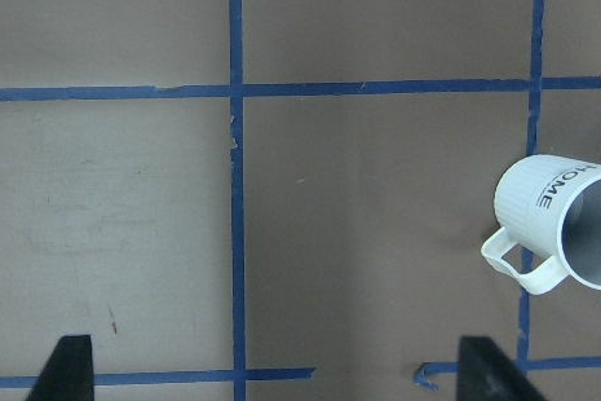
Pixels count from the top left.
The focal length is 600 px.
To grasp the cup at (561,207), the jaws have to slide right.
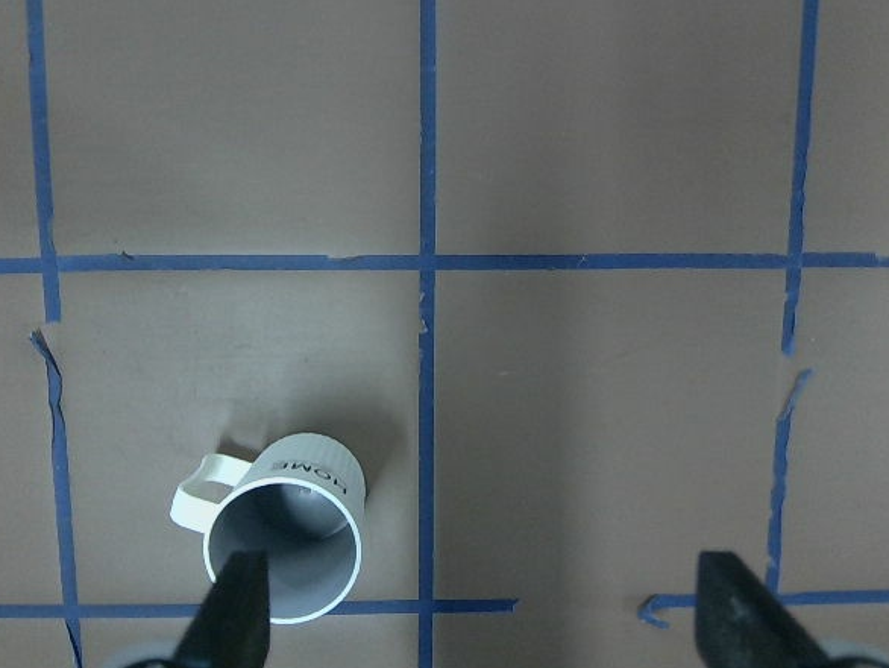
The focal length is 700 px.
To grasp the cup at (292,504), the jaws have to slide left.
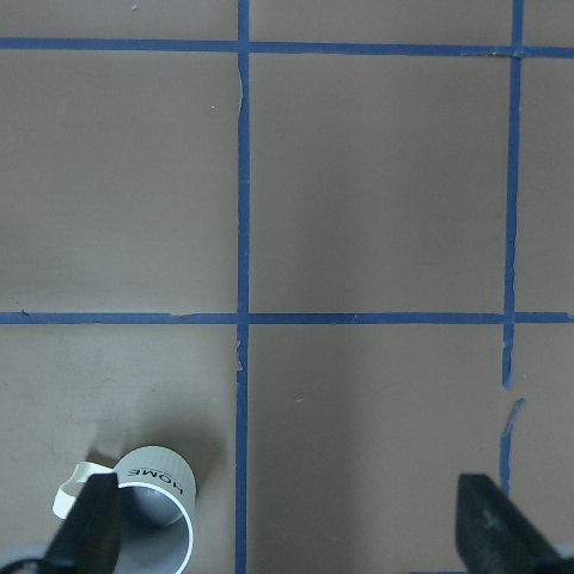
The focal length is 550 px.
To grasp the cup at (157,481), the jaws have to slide left.
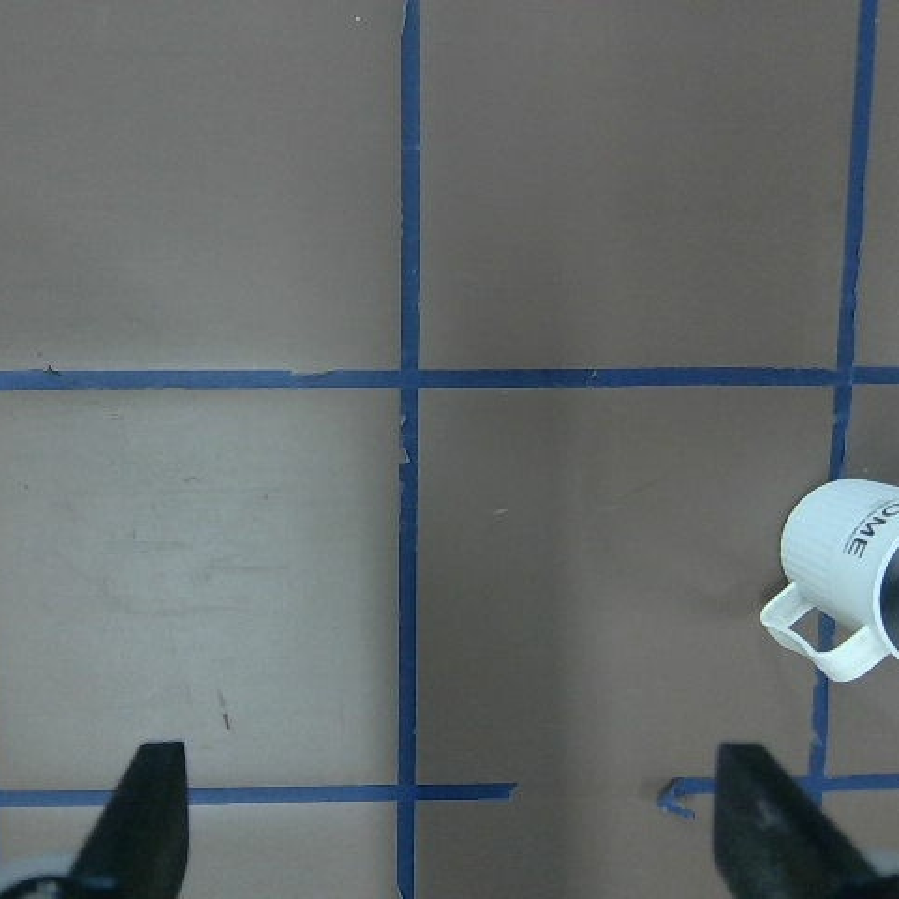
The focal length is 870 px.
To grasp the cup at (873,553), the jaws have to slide right.
